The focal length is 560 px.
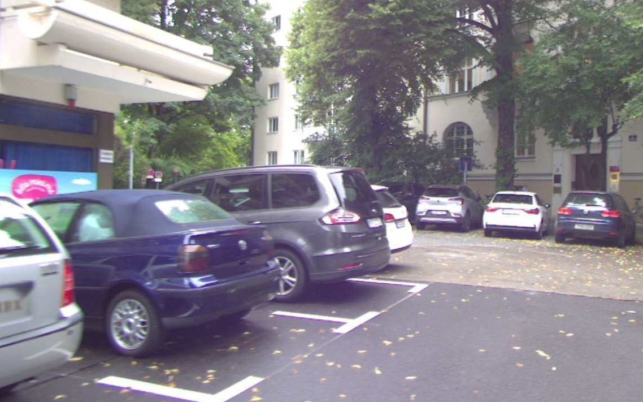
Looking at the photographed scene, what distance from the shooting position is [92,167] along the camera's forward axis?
11.3 metres

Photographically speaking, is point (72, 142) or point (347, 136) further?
point (347, 136)

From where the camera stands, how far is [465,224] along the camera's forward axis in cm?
1897

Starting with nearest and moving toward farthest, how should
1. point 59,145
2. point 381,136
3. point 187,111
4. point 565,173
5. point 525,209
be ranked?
point 59,145 → point 525,209 → point 565,173 → point 381,136 → point 187,111

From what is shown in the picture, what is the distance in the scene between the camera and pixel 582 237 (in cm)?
1580

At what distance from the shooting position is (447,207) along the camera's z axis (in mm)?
18398

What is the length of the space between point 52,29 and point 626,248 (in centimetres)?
1265

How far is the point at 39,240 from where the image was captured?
11.5 ft

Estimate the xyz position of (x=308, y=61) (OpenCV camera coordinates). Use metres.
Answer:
(-0.49, -5.27, 21.70)

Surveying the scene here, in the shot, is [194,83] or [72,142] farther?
[194,83]

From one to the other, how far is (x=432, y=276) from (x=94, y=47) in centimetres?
649

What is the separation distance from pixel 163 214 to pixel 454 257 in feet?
23.3

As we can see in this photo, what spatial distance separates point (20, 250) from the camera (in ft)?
11.1

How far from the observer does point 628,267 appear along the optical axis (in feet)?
32.9

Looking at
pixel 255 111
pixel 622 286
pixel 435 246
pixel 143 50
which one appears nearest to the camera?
pixel 622 286

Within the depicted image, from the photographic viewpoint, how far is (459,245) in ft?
42.9

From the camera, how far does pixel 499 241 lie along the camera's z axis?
46.4 ft

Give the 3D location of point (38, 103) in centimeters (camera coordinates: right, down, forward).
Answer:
(-549, -182, 1101)

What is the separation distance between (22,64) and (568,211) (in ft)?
43.0

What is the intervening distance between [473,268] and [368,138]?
1744 cm

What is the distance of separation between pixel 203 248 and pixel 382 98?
27.4m

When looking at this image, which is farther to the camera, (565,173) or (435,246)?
(565,173)

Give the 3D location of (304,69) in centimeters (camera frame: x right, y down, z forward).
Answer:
(-80, -601, 2622)
